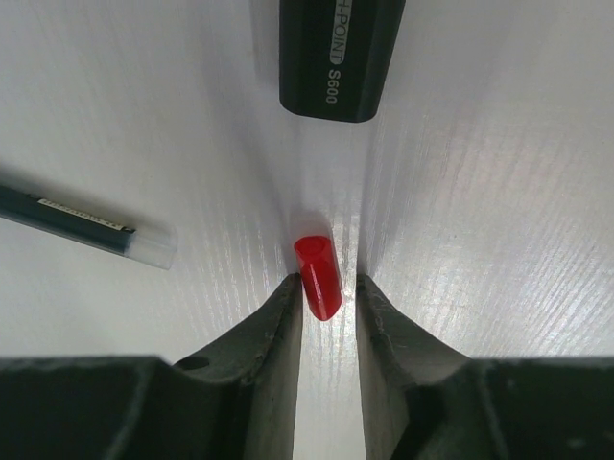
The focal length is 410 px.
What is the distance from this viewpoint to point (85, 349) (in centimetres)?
19.7

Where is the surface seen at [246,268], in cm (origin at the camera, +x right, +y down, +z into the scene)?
(-2.2, 1.4, 14.9)

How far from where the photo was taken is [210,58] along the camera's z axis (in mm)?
101

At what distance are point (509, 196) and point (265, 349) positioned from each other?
0.274 feet

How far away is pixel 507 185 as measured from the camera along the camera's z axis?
0.115 meters

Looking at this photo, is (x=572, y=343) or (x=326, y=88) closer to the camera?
(x=326, y=88)

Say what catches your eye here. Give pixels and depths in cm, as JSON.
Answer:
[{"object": "thin black pen", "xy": [39, 214], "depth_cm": 13.2}, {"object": "small red pen cap", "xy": [318, 278], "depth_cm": 13.7}, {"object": "thick black marker", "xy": [331, 57], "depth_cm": 8.6}]

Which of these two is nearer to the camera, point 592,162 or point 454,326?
point 592,162

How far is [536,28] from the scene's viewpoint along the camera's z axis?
0.088 m

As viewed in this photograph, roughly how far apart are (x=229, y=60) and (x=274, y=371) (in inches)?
2.85

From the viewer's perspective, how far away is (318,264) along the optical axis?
0.438 ft

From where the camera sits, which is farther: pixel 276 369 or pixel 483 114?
pixel 483 114

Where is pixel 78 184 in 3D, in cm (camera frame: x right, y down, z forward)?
(-7.0, -1.4, 13.1)

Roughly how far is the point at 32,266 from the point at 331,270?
11.4cm

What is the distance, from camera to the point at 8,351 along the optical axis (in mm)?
204

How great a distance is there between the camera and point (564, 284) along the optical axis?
13.9 centimetres

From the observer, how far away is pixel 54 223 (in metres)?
0.133

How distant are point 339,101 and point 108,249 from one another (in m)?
0.092
